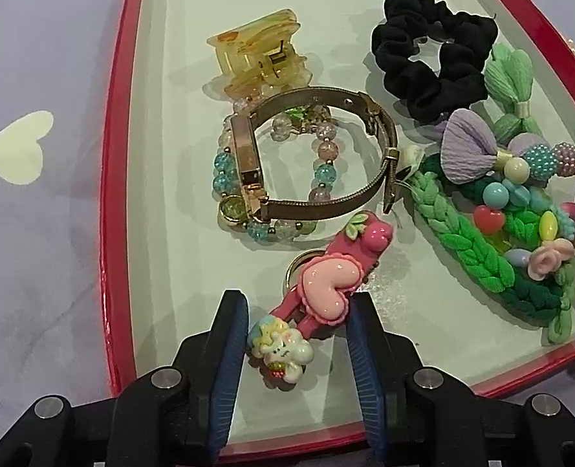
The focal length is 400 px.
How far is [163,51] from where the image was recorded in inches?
6.91

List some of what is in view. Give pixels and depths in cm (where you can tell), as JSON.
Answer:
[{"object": "red-rimmed tray", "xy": [118, 139], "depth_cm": 13.4}, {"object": "watch", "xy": [314, 159], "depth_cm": 15.2}, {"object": "green braided beaded band", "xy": [502, 244]}, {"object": "pink heart hair clip", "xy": [328, 295], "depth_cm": 11.6}, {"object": "black scrunchie", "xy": [427, 56]}]

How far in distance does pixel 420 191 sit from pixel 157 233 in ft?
0.313

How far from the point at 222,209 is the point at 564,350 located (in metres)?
0.136

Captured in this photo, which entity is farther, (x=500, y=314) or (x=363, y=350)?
(x=500, y=314)

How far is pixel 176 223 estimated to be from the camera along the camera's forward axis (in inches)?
5.54

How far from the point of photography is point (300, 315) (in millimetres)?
123

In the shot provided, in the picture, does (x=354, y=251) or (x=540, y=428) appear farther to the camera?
(x=354, y=251)

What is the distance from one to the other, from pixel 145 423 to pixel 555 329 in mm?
134

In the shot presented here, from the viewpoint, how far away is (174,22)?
0.603ft

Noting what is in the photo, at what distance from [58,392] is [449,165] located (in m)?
0.155

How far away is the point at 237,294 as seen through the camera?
0.373ft

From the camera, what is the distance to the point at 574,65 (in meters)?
0.146

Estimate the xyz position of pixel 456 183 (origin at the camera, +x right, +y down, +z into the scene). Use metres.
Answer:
(0.059, -0.017, 0.131)

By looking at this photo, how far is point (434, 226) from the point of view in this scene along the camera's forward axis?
13.4cm

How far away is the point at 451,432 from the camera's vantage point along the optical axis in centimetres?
6.3

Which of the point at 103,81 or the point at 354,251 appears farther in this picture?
the point at 103,81

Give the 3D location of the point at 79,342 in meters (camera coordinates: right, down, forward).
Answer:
(-0.071, 0.038, 0.120)
